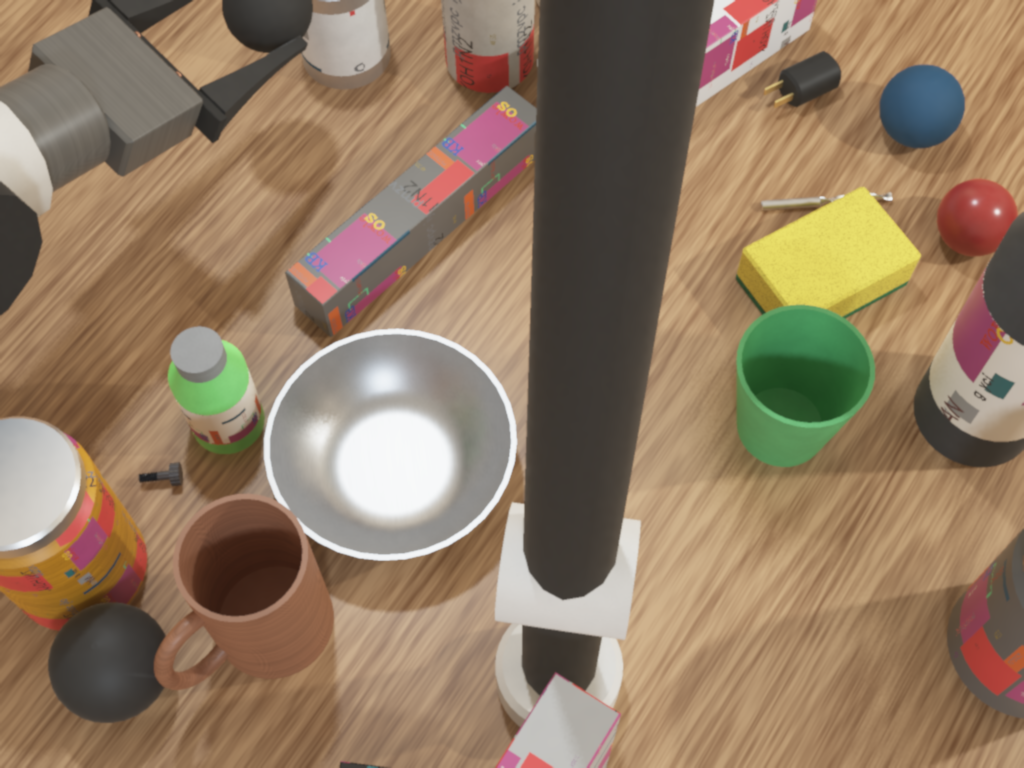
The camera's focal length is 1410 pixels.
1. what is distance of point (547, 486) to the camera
21.0 inches
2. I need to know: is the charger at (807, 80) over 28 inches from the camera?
Yes
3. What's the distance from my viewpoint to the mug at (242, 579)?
33.2 inches
